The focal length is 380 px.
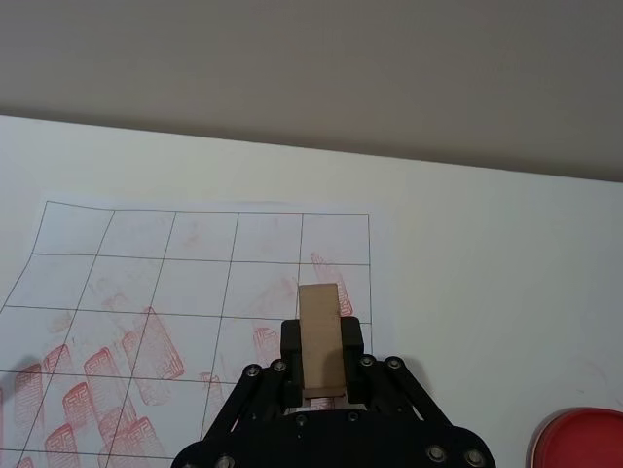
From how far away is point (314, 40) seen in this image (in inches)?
7.74

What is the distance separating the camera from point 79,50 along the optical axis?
8.85 inches

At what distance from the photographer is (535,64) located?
0.19m

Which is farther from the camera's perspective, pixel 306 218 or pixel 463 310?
pixel 306 218

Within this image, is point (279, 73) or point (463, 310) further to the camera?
point (279, 73)

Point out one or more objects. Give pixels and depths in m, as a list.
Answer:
- stamp (319, 317): 0.169 m

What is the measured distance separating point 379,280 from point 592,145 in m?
0.15

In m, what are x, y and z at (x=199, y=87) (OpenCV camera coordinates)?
(-0.069, -0.091, 0.235)

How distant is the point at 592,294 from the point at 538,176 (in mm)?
67

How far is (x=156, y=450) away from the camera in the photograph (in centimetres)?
16.4

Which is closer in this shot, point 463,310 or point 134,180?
point 463,310

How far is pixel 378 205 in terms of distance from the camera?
20.6 centimetres

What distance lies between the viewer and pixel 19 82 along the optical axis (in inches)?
9.97

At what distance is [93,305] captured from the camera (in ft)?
0.62

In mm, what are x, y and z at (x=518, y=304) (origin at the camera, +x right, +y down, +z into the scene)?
(99, 33, 181)

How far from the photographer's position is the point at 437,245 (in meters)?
0.20

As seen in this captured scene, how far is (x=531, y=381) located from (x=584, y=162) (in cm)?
14.6

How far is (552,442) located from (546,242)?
9.2 centimetres
